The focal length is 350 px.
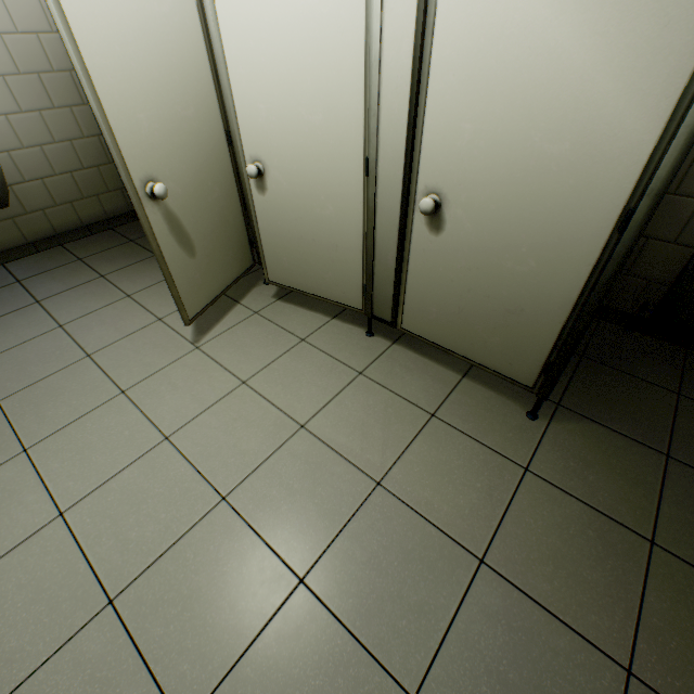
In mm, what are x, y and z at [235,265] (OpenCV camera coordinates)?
(-820, -604, 2561)

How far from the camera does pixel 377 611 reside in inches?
49.5

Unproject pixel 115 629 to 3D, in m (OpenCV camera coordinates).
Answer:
(-0.82, 1.00, 1.23)

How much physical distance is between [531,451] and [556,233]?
40.8 inches

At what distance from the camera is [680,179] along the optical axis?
73.5 inches

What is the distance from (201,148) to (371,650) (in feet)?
8.26

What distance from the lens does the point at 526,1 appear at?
1043 millimetres

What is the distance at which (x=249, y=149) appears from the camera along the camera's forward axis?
1.97 meters

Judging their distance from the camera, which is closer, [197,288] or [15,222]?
[197,288]

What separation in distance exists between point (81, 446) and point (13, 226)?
2.77m

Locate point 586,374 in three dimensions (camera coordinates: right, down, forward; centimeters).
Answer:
(144, 17, 209)

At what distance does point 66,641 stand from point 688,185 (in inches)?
136

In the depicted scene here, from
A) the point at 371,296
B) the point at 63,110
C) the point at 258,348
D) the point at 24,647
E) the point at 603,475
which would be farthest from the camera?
the point at 63,110

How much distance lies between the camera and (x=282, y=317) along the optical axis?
2.57 metres

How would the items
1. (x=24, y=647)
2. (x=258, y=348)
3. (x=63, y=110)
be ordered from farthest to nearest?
(x=63, y=110) > (x=258, y=348) > (x=24, y=647)

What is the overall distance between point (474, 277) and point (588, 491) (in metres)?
1.10

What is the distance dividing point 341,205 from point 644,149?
127 centimetres

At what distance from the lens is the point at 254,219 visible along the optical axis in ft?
7.47

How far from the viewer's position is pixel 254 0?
151 cm

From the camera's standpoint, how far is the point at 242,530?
1470mm

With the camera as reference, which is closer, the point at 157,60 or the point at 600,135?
the point at 600,135

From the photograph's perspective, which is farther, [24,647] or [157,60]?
[157,60]

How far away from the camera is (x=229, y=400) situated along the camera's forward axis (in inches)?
78.5
